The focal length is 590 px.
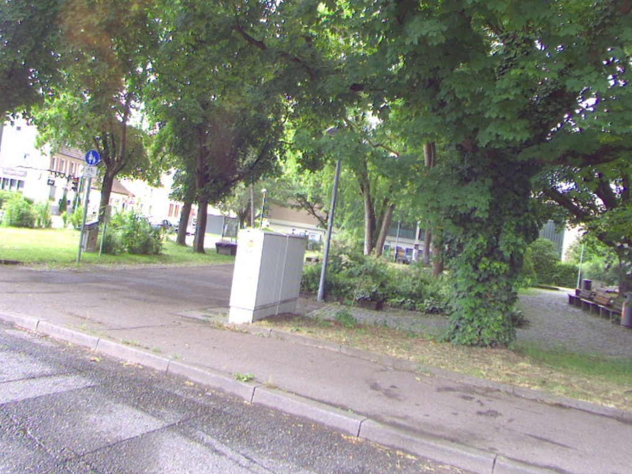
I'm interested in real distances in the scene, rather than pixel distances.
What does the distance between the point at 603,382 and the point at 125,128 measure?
88.2ft

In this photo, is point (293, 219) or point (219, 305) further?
point (293, 219)

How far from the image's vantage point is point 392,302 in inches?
611

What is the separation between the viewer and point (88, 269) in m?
14.6

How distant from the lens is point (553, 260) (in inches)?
1720

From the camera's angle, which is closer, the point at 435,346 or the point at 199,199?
the point at 435,346

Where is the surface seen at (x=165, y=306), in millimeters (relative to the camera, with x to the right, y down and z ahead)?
(-2536, 1115, 9786)

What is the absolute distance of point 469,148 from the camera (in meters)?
8.02

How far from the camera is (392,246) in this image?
229 feet

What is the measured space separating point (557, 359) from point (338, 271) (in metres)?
7.62

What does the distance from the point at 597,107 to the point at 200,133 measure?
70.8ft

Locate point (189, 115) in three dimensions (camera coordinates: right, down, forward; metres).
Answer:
(-4.61, -4.26, 21.01)

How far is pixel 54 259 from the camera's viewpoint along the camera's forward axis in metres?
14.8

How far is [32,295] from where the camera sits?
8.79 meters

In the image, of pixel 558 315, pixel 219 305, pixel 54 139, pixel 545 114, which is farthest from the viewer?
pixel 54 139

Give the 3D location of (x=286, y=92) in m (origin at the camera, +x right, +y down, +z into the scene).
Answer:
(-0.51, -2.33, 9.79)

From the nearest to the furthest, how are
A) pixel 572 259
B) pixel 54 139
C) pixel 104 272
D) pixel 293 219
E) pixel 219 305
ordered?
pixel 219 305 → pixel 104 272 → pixel 54 139 → pixel 572 259 → pixel 293 219

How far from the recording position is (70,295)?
31.1 ft

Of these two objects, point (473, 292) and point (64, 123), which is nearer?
point (473, 292)

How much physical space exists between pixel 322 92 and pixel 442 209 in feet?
10.2

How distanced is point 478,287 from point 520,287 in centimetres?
56

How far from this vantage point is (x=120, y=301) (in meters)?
9.55

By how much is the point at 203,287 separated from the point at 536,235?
7850 mm
